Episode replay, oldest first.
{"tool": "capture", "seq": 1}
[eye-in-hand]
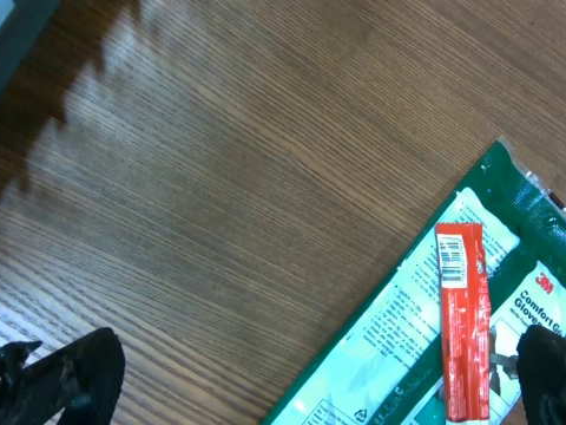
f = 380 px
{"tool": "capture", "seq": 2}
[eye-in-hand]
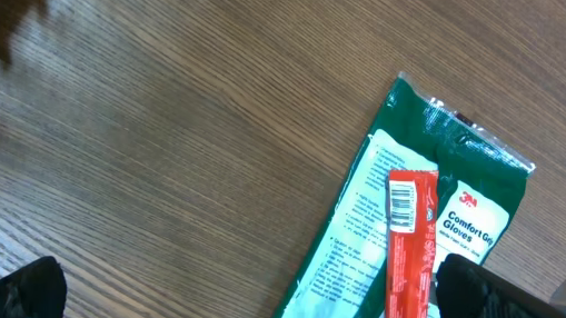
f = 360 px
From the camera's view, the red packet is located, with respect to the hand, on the right.
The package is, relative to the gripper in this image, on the right.
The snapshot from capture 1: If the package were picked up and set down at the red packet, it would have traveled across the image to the right.
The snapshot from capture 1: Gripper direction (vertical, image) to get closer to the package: down.
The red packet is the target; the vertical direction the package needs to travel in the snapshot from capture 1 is up.
